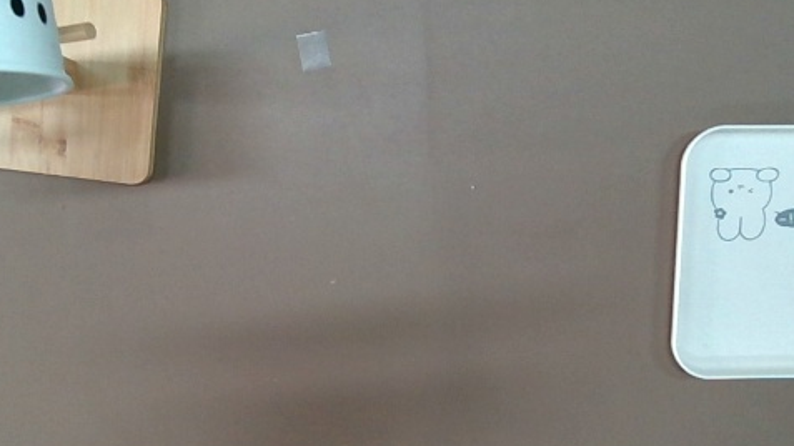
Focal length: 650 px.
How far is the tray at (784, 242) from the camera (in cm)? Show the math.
True size ≈ 21.9 cm
Opposite edges: (782, 127), (782, 376)
Apparent size = 376 − 127 = 249 px
Depth = focal length × true size ÷ apparent size = 650 × 21.9 ÷ 249 = 57.2 cm
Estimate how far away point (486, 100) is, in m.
0.539
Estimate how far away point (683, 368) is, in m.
0.565
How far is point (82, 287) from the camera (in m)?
0.559
